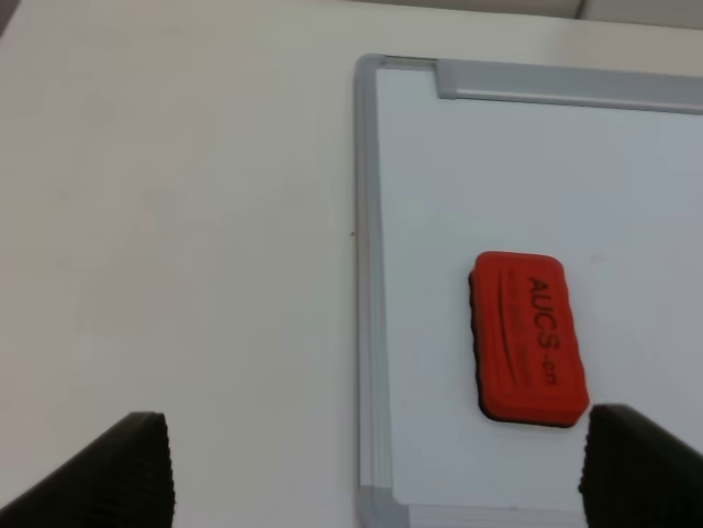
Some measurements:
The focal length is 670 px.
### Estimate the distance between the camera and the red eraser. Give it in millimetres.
377 mm

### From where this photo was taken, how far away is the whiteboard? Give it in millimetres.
499 mm

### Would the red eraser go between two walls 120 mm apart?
Yes

